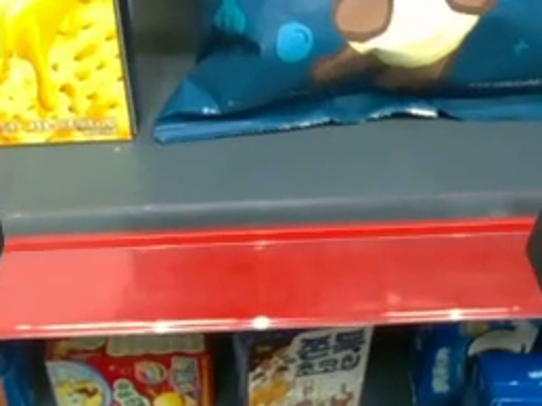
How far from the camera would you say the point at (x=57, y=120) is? ~0.29 m.
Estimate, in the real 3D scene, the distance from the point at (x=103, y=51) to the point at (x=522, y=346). ~0.46 m.
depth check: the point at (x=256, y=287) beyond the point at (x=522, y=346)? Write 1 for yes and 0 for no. 0
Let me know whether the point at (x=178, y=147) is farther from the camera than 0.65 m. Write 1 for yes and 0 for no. 0
